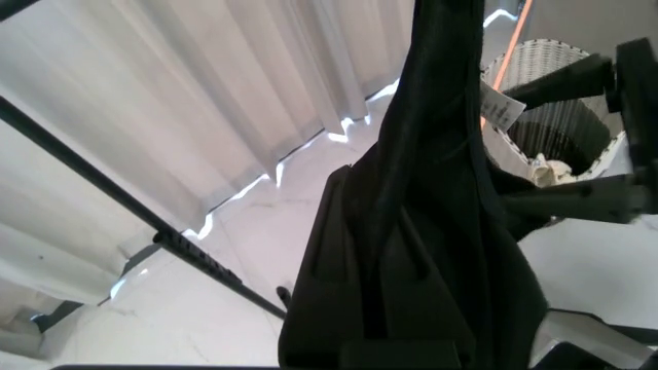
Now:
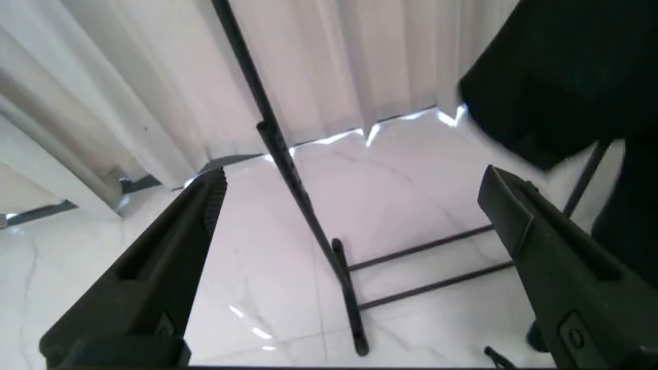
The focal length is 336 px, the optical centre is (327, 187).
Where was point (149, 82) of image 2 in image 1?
[28, 211]
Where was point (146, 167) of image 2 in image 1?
[57, 295]
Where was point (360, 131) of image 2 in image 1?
[266, 176]
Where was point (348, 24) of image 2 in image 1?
[214, 90]
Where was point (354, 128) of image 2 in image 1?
[260, 175]
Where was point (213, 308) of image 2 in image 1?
out of view
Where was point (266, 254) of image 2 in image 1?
[219, 329]
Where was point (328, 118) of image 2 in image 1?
[232, 175]
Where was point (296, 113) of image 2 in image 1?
[199, 182]
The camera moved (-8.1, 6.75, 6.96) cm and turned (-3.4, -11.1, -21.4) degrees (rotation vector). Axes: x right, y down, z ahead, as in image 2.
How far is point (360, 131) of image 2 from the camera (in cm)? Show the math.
Match in image 1: (266, 176)
Lens distortion: small
Corrected for the turn = (266, 176) rotated by (3.4, 11.1, 21.4) degrees = (342, 147)
Parallax in x = 342 - 360 = -18 px
Pixels from centre = 342 - 327 = 15 px
Depth = (focal length * move right - pixels from centre * move ahead) / parallax = (336 * (-8.1) - 15 * 6.96) / (-18) = (-2721.6 - 104.4) / (-18) = -2826 / (-18) = 157.0 cm
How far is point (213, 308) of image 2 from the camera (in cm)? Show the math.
Match in image 1: out of view, so can't triangulate
Estimated depth ≈ 119.7 cm
